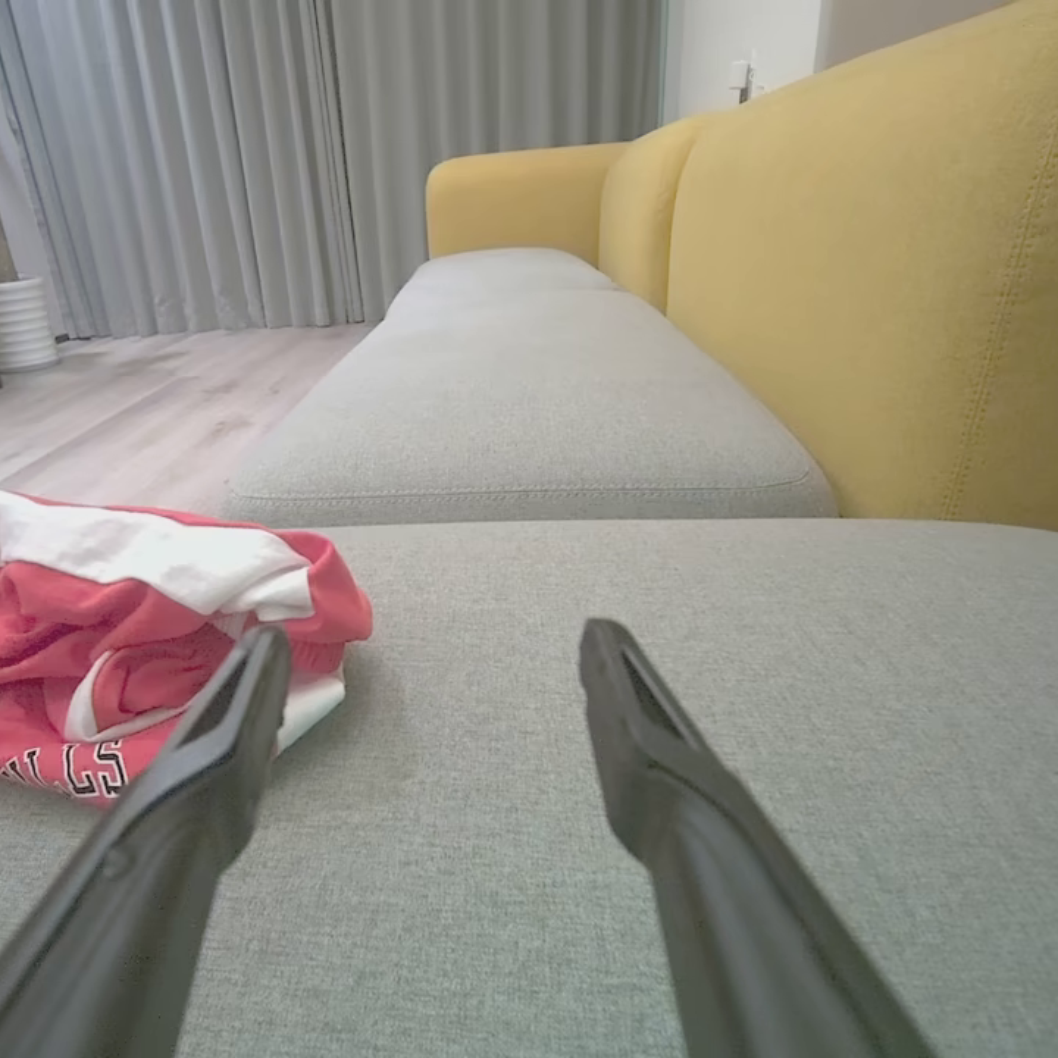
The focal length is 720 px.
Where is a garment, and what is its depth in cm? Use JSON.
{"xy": [100, 648], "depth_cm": 25.0}
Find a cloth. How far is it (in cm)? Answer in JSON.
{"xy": [159, 638], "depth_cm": 24.3}
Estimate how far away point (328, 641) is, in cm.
25.5
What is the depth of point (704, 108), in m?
2.315
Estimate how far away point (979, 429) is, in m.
0.516
